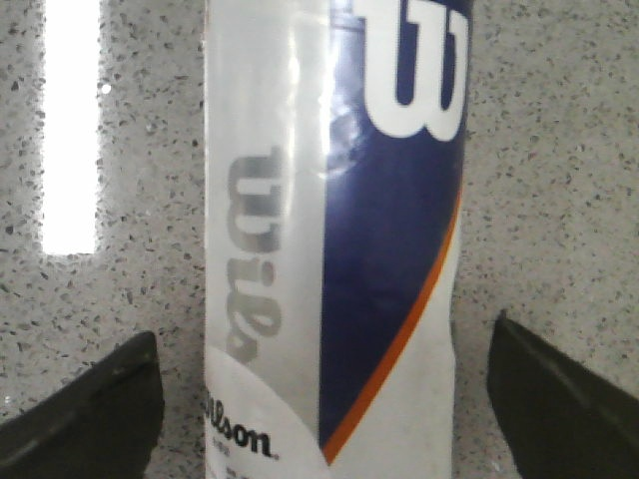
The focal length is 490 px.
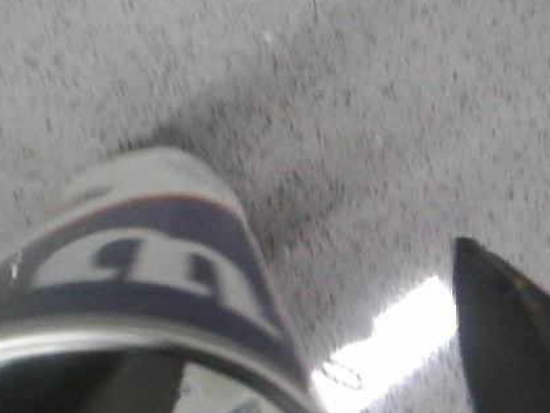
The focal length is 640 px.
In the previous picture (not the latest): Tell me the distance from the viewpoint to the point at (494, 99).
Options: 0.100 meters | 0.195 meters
0.195 meters
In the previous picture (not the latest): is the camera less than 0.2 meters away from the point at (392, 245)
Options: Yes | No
Yes
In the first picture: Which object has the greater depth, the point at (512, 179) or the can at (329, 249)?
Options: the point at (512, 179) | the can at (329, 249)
the point at (512, 179)
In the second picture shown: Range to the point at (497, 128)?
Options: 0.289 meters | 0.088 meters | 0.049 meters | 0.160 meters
0.289 meters
